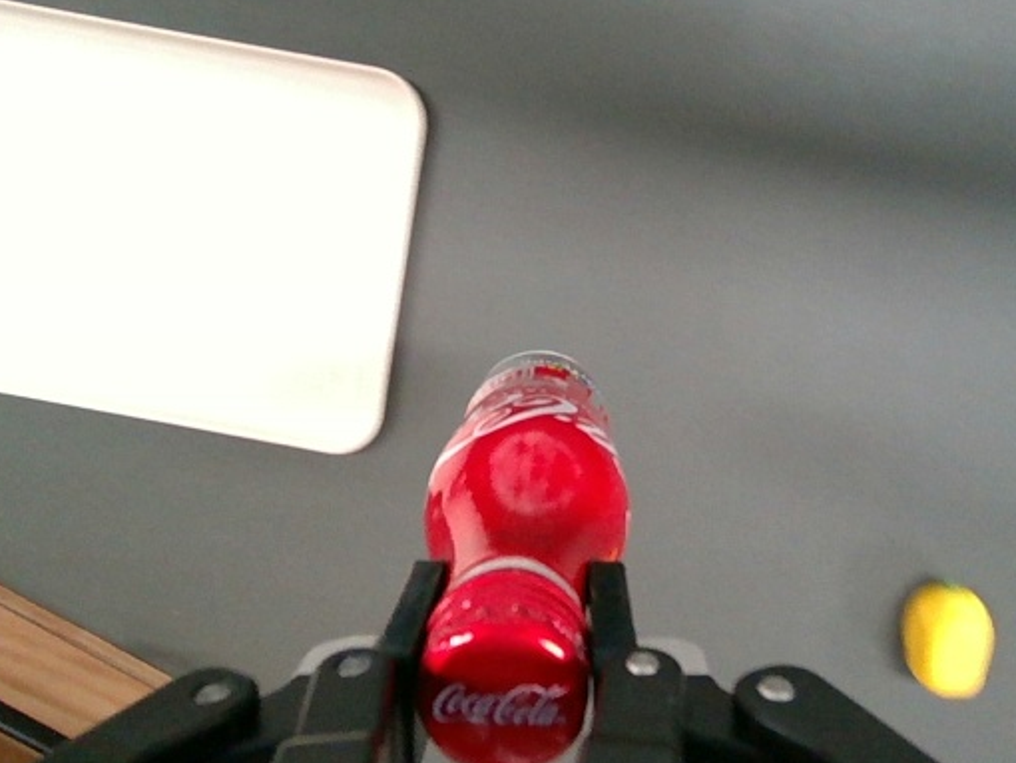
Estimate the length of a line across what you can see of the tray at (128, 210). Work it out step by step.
Real span ~ 26.7 cm
Edge pixels: (107, 412), (177, 31)
Apparent span = sqrt((177 - 107)**2 + (412 - 31)**2) = 387 px
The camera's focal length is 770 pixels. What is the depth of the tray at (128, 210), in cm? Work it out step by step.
Depth = focal length * real span / apparent span = 770 * 26.7 / 387 = 53.1 cm
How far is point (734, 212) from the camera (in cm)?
52.1
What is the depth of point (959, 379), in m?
0.541
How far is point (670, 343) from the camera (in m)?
0.537
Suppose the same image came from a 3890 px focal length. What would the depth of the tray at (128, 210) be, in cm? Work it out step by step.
Depth = focal length * real span / apparent span = 3890 * 26.7 / 387 = 268.4 cm
